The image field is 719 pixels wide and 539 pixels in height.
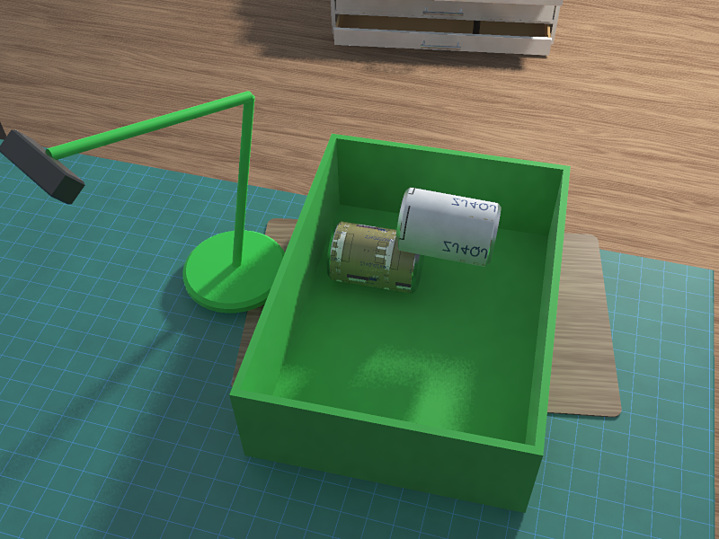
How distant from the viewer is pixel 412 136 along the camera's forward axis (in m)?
2.569

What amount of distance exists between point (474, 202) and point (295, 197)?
315 mm

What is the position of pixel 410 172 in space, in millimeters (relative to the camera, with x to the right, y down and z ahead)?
(65, -125, 1057)

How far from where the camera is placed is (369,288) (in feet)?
3.384

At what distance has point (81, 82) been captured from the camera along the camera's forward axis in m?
2.787

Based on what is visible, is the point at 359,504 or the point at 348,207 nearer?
the point at 359,504

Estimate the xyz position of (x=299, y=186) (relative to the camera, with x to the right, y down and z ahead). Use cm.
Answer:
(-17.6, -24.5, 243.0)

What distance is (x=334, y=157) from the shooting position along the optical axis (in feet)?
3.454

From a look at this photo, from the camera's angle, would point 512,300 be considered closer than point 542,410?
No

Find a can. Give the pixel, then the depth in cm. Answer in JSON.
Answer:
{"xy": [371, 259], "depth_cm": 98.0}

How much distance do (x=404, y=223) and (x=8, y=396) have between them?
494 millimetres

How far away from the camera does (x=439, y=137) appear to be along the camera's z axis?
8.412 ft

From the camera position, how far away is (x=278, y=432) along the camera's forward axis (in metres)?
0.829

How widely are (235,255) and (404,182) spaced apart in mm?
239

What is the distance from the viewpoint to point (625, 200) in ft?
7.765

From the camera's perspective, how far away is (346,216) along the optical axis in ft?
3.660

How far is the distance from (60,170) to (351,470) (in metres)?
0.412

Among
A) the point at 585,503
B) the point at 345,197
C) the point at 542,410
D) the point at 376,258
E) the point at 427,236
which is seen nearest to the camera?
the point at 542,410
